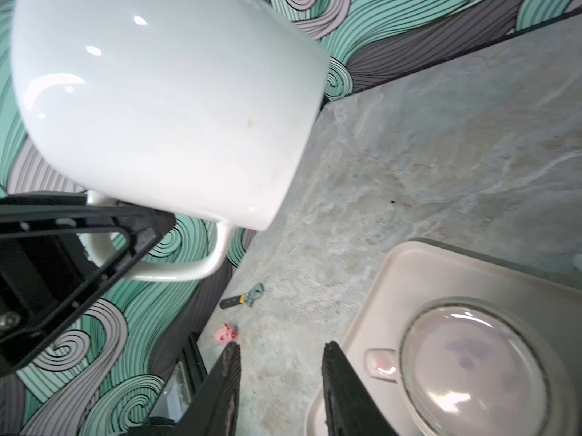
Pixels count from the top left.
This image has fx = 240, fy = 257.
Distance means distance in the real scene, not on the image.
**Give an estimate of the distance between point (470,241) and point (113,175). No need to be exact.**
roughly 0.34 m

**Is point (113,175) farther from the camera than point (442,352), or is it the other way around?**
point (442,352)

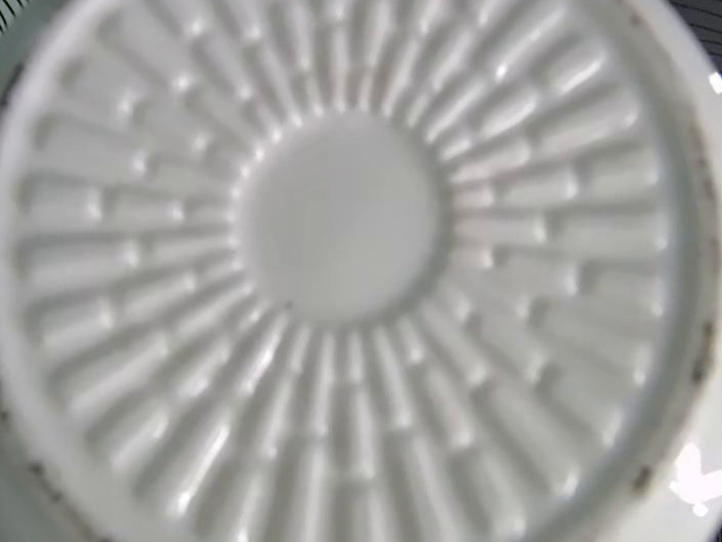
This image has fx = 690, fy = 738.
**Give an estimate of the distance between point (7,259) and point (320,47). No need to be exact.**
roughly 0.04 m

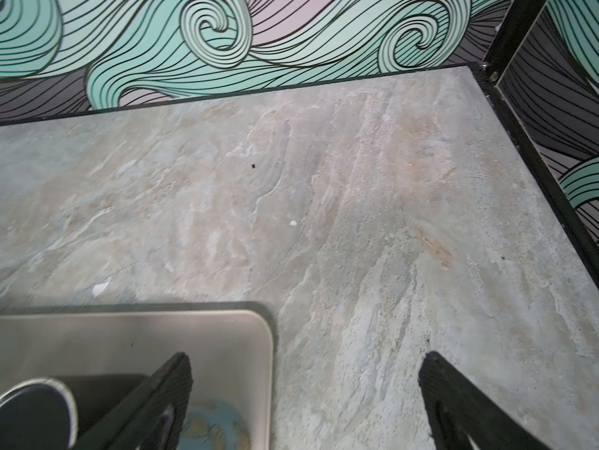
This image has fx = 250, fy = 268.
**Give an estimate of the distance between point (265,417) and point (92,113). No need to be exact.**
roughly 0.58 m

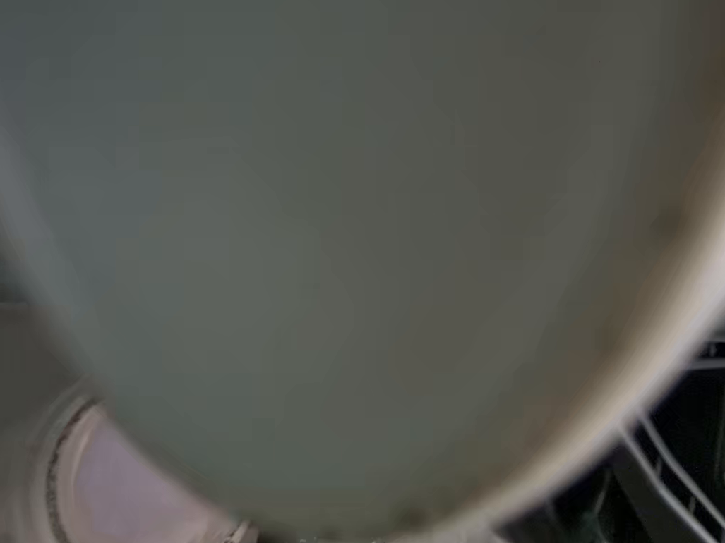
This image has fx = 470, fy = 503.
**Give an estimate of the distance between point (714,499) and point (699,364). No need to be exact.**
roughly 0.03 m

